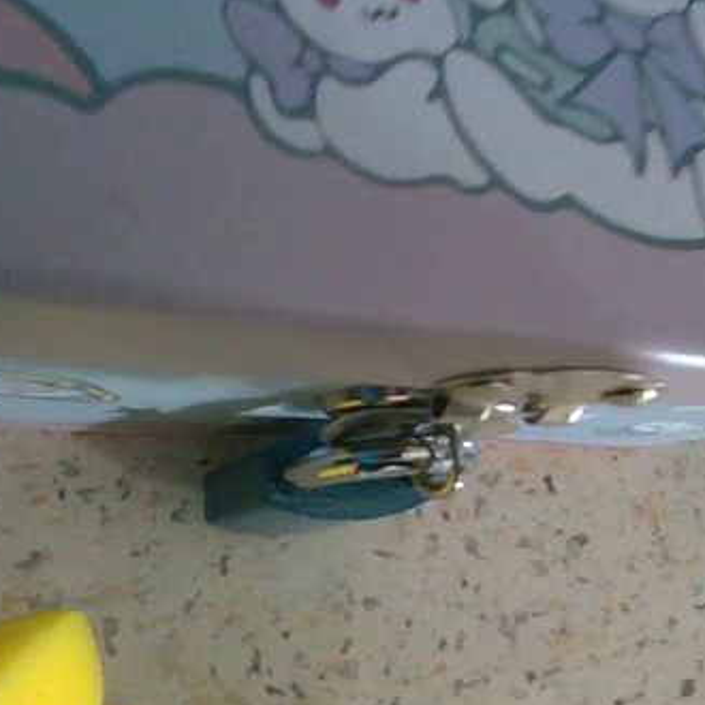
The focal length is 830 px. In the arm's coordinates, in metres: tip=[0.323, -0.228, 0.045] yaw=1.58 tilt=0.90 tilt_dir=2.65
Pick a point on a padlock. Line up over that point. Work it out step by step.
Padlock: pixel (306, 481)
Spot straight below the gripper: (304, 643)
Gap right in the picture ≈ -0.014 m
Gap up in the picture ≈ 0.019 m
Picture right, in the arm's axes = (cos(yaw), sin(yaw)) = (cos(1.58), sin(1.58)) = (-0.009, 1.000)
Picture up, in the arm's axes = (-sin(yaw), cos(yaw)) = (-1.000, -0.009)
Move = gap right × picture right + gap up × picture up = -0.014 × (-0.009, 1.000) + 0.019 × (-1.000, -0.009) = (-0.019, -0.014) m
Goal = tip + move = (0.323, -0.228) + (-0.019, -0.014) = (0.304, -0.242) m
Length of the move = √((-0.019)² + (-0.014)²) = 0.024 m
Lined up before moving (within 0.02 m)? 0.024 ≥ 0.02, so no
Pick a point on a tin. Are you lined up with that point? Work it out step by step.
Tin: pixel (370, 248)
Spot straight below the gripper: (304, 643)
Gap right in the picture ≈ -0.029 m, ignoring height (the point only appears right of the landing spot because of the viewpoint)
Gap up in the picture ≈ 0.027 m
Picture right, in the arm's axes = (cos(yaw), sin(yaw)) = (cos(1.58), sin(1.58)) = (-0.009, 1.000)
Picture up, in the arm's axes = (-sin(yaw), cos(yaw)) = (-1.000, -0.009)
Move = gap right × picture right + gap up × picture up = -0.029 × (-0.009, 1.000) + 0.027 × (-1.000, -0.009) = (-0.027, -0.029) m
Goal = tip + move = (0.323, -0.228) + (-0.027, -0.029) = (0.296, -0.257) m
Length of the move = √((-0.027)² + (-0.029)²) = 0.040 m
Lined up (within 0.02 m)? 0.040 ≥ 0.02, so no
